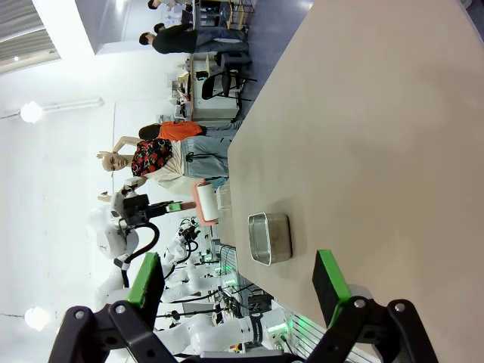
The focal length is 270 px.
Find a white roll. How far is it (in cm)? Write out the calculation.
Position in the image: (207, 198)
Edges: (204, 185), (212, 219)
Apparent span = sqrt((212 - 204)^2 + (219 - 185)^2) = 35 px
Physical span: about 9.7 cm
Distance from the camera = focal length * physical span / apparent span = 270 * 9.7 / 35 = 74.8 cm
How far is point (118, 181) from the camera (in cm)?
452.8
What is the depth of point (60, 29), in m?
2.789
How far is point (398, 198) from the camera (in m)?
0.293
